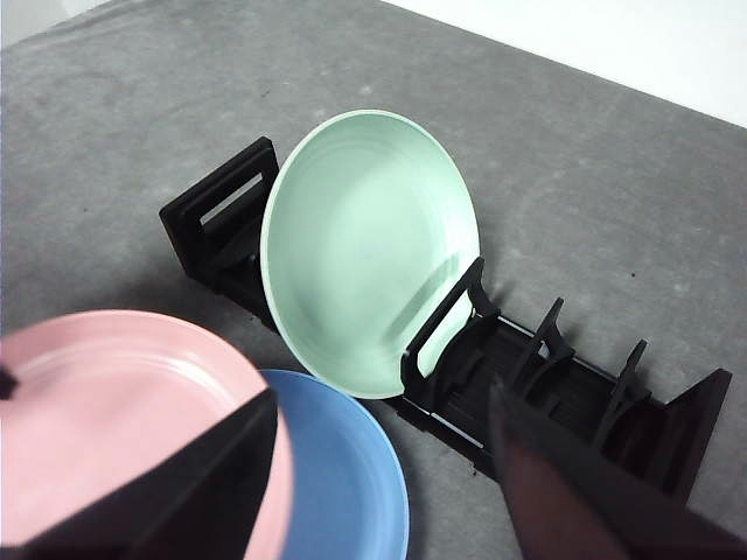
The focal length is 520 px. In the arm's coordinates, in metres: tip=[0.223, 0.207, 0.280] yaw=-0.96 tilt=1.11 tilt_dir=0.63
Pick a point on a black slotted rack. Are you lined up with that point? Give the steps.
Black slotted rack: pixel (514, 372)
Where the gripper would land if lowered vertically: below the image
Gap right in the image ≈ 0.074 m
Gap up in the image ≈ 0.118 m
Image right, in the arm's axes = (cos(yaw), sin(yaw)) = (cos(-0.96), sin(-0.96)) = (0.574, -0.819)
Image up, in the arm's axes = (-sin(yaw), cos(yaw)) = (0.819, 0.574)
Move = gap right × image right + gap up × image up = 0.074 × (0.574, -0.819) + 0.118 × (0.819, 0.574) = (0.139, 0.007) m
New position = tip + move = (0.223, 0.207) + (0.139, 0.007) = (0.362, 0.214) m
Length of the move = √(0.139² + 0.007²) = 0.139 m
Lined up (within 0.02 m)? 0.139 ≥ 0.02, so no
